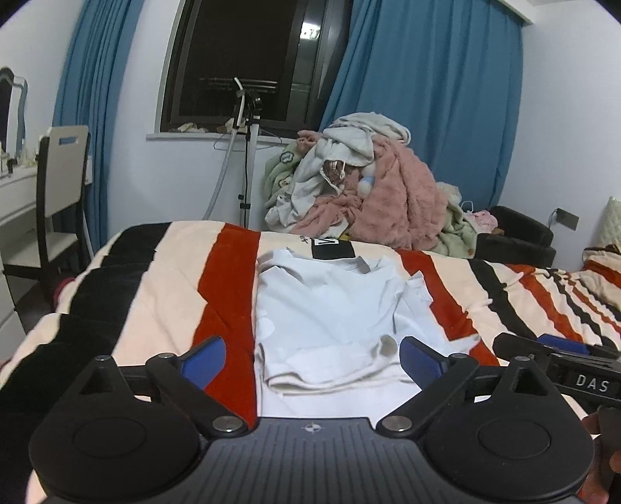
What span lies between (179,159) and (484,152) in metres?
2.017

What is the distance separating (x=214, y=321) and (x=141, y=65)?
174.9 centimetres

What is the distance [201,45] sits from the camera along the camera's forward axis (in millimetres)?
1256

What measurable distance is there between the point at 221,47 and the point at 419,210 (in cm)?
150.0

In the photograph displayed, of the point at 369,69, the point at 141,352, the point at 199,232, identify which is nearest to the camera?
the point at 141,352

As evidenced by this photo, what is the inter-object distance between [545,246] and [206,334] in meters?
1.870

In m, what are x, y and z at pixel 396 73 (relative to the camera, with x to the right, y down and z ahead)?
(0.479, -1.168, 1.383)

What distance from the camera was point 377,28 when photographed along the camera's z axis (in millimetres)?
1223

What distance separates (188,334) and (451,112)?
6.459 feet

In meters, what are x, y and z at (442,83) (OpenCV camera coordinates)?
(0.813, -1.197, 1.444)

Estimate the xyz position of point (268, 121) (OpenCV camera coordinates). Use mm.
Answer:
(-284, -886, 1549)

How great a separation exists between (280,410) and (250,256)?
32.3 centimetres

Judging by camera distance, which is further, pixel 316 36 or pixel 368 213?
pixel 316 36

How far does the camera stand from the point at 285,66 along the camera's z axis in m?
1.445

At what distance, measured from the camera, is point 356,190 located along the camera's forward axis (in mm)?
1216

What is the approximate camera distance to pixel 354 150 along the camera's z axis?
1166mm

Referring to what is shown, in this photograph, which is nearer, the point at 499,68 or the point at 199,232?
the point at 199,232

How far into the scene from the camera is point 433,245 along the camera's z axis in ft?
4.185

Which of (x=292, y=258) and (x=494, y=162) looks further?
(x=494, y=162)

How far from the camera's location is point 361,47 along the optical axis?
1.277 meters

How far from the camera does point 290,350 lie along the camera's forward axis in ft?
1.095

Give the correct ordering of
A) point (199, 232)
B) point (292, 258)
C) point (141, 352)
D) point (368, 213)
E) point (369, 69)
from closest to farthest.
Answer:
point (141, 352) < point (292, 258) < point (199, 232) < point (368, 213) < point (369, 69)

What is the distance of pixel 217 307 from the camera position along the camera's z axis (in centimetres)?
37.9
